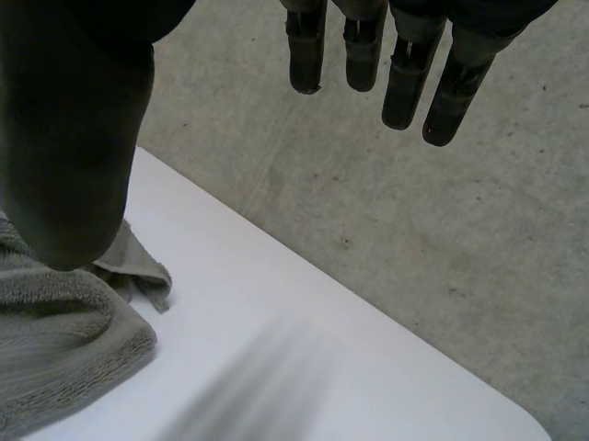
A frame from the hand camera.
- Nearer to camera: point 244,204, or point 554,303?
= point 554,303
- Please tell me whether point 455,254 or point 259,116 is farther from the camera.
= point 259,116
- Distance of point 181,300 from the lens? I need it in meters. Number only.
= 0.452
